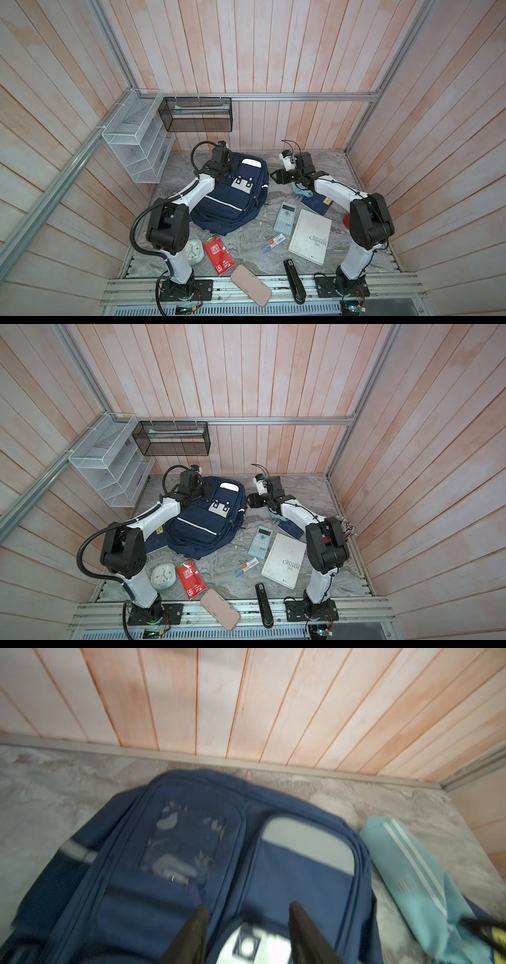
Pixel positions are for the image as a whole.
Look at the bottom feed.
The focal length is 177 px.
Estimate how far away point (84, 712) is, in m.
0.282
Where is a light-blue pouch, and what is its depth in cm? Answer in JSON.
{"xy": [410, 867], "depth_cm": 30.5}
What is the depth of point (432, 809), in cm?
47.3
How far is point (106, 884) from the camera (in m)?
0.179
